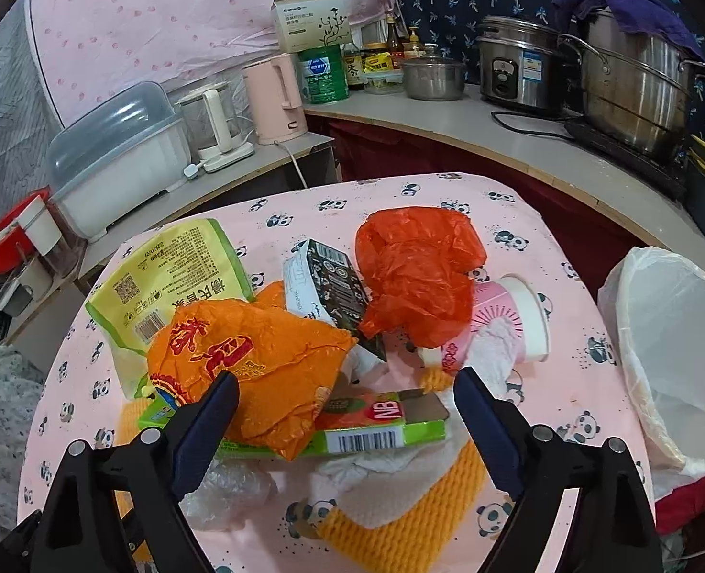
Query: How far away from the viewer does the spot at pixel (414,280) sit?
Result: 5.9 in.
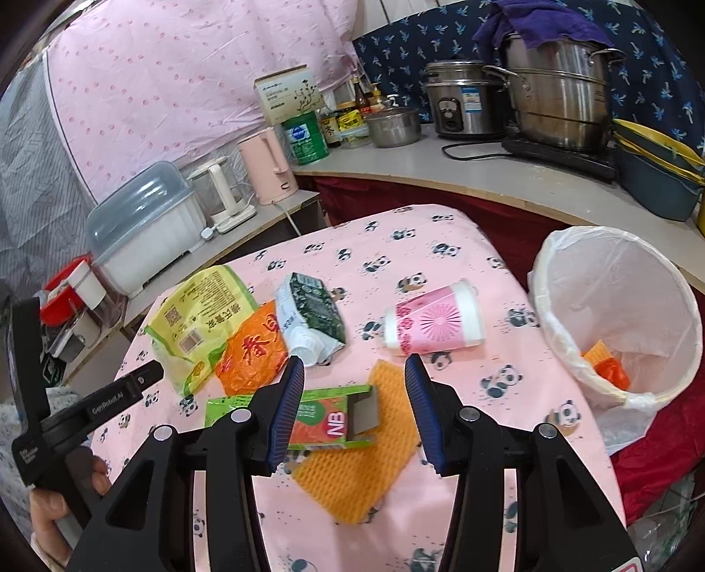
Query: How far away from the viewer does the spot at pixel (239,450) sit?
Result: 2.4 in.
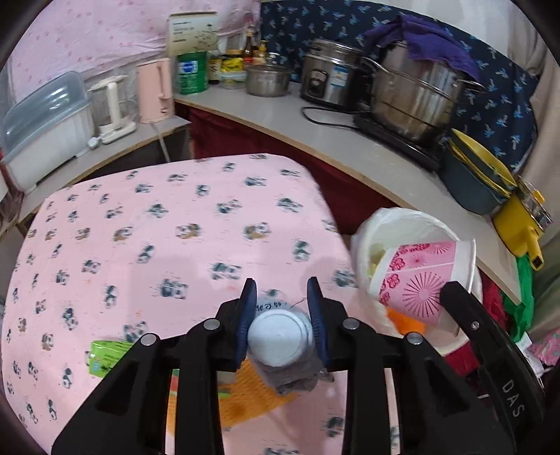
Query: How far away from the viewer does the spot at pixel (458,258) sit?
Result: 4.5 in.
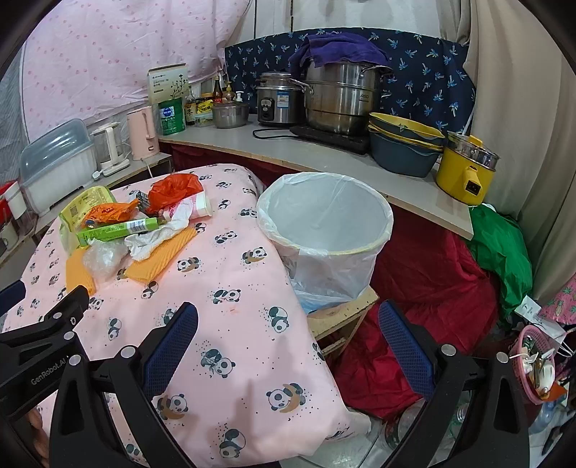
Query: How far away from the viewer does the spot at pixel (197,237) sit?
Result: 14.0 in.
